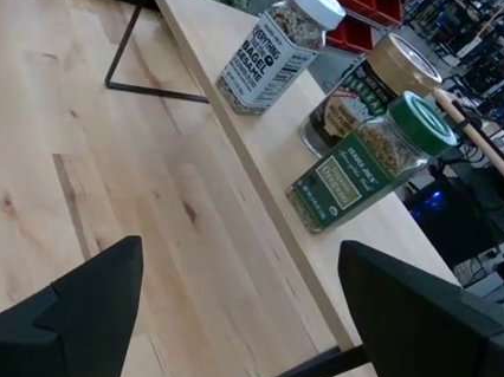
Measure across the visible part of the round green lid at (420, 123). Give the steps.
Physical size ≈ 4.1 cm
Edge pixels: (396, 100), (446, 149)
Apparent size = √((446 - 396)² + (149 - 100)²) = 70 px
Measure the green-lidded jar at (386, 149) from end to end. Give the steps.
Physical size ≈ 11.1 cm
Edge pixels: (298, 214), (436, 113)
Apparent size = √((436 - 298)² + (214 - 113)²) = 171 px
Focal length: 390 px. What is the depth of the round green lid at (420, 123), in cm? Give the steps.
Depth = focal length × physical size / apparent size = 390 × 4.1 / 70 = 22.8 cm
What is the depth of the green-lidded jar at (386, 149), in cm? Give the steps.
Depth = focal length × physical size / apparent size = 390 × 11.1 / 171 = 25.3 cm
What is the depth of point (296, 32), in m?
0.28
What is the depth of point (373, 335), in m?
0.09
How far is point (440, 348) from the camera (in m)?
0.07
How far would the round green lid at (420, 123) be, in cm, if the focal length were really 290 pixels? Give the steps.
Depth = focal length × physical size / apparent size = 290 × 4.1 / 70 = 17.0 cm
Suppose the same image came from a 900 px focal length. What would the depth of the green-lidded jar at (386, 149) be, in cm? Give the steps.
Depth = focal length × physical size / apparent size = 900 × 11.1 / 171 = 58.4 cm
